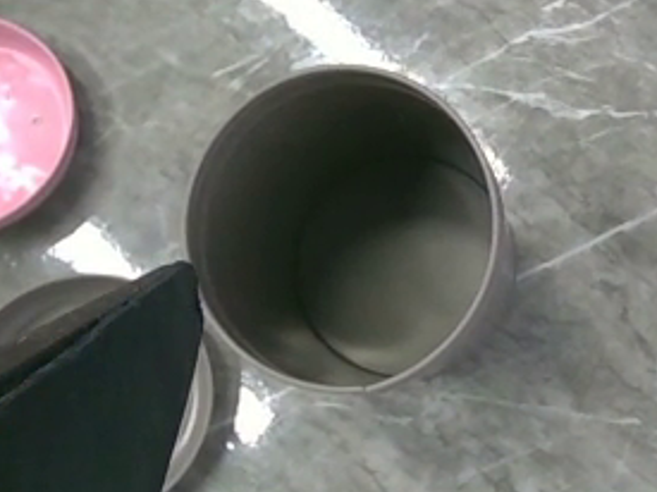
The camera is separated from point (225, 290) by 33.9 centimeters.
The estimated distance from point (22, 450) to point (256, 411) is 36.5 centimeters.
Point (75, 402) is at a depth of 11.5 centimeters.
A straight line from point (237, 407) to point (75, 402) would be 35.7 centimeters long.
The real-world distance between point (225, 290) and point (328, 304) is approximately 12.6 centimeters.
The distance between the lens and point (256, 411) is 46.4 centimeters.
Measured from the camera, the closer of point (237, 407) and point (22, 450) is point (22, 450).
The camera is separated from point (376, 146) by 42.6 centimeters.
